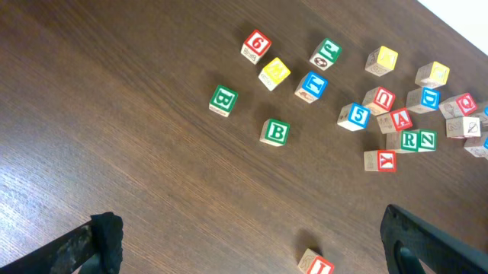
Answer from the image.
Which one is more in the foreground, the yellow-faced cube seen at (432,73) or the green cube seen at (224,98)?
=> the green cube
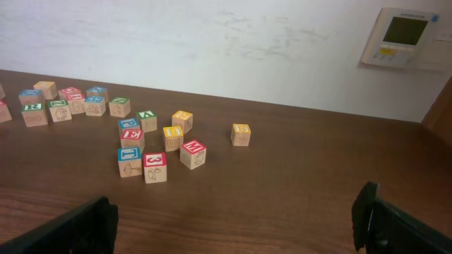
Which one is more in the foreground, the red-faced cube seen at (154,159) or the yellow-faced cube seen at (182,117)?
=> the red-faced cube
